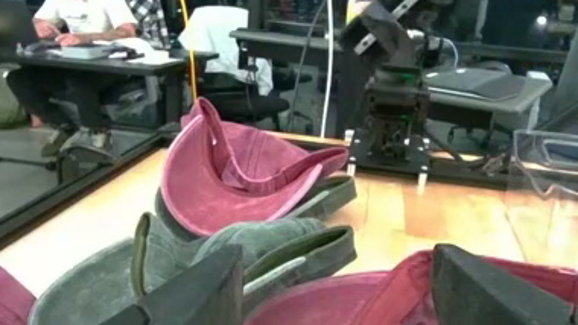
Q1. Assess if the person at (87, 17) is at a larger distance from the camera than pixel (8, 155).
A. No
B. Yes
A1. A

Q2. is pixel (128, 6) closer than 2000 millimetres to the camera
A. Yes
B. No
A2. B

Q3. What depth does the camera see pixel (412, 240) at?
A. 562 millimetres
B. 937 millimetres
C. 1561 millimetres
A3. A

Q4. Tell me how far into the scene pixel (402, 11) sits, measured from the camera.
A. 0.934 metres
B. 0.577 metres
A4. B

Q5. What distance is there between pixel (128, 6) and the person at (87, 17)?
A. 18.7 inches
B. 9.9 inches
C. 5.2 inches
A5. B

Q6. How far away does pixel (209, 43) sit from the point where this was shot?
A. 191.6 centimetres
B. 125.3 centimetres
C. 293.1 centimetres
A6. C

